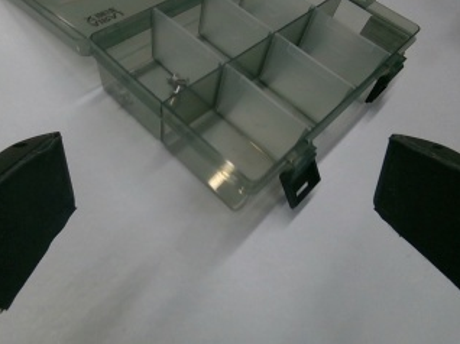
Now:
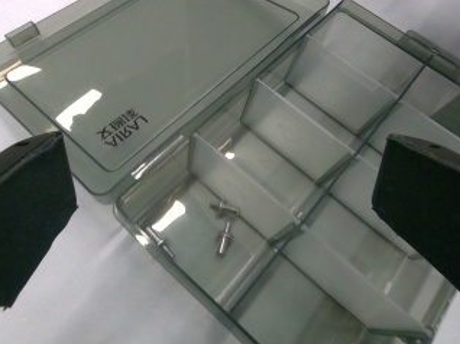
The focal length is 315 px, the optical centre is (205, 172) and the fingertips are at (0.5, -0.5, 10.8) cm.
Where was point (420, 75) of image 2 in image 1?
[339, 5]
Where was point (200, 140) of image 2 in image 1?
[158, 14]
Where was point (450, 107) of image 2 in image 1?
[366, 31]
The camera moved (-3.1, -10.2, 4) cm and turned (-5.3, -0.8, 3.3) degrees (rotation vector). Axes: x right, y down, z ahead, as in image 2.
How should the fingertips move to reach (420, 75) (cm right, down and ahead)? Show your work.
Match in image 1: (339, 5)
Lens distortion: small
Corrected for the turn = (339, 5) rotated by (5.3, 0.8, -3.3) degrees = (341, -44)
Shift in y = -44 − 75 = -119 px
Pixels from centre = -44 − 172 = -216 px
Depth = (focal length × move down − pixels from centre × move ahead) ÷ shift = (315 × (-10.2) − (-216) × 4) ÷ (-119) = (-3213 − (-864)) ÷ (-119) = -2349 ÷ (-119) = 19.7 cm
Right of the camera ≈ 13.6 cm
Down from the camera ≈ -6.1 cm
Offset = (right, down, depth) − fingertips = (13.6, -6.1, 19.7) − (0.5, -0.5, 10.8) = (13.1, -5.6, 8.9) cm
Between the fingers? no
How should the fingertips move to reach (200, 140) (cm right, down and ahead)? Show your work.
Match in image 1: (158, 14)
Lens distortion: small
Corrected for the turn = (158, 14) rotated by (5.3, 0.8, -3.3) degrees = (150, -21)
Shift in y = -21 − 140 = -161 px
Pixels from centre = -21 − 172 = -193 px
Depth = (focal length × move down − pixels from centre × move ahead) ÷ shift = (315 × (-10.2) − (-193) × 4) ÷ (-161) = (-3213 − (-772)) ÷ (-161) = -2441 ÷ (-161) = 15.2 cm
Right of the camera = (x − centre x) × depth ÷ focal length = (200 − 205) × 15.2 ÷ 315 = -0.2 cm
Down from the camera = (y − centre y) × depth ÷ focal length = (140 − 172) × 15.2 ÷ 315 = -1.5 cm
Offset = (right, down, depth) − fingertips = (-0.2, -1.5, 15.2) − (0.5, -0.5, 10.8) = (-0.7, -1.0, 4.4) cm
Between the fingers? no
